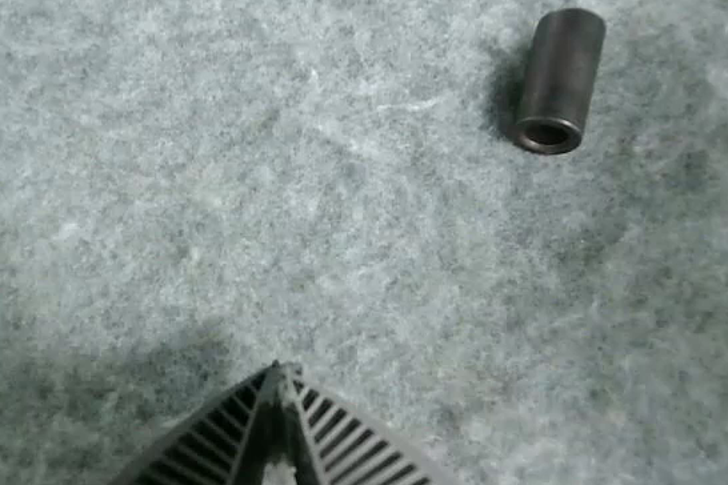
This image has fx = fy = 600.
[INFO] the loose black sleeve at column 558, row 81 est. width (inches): 0.7
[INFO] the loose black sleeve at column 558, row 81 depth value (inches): 5.9
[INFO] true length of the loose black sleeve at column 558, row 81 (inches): 1.5
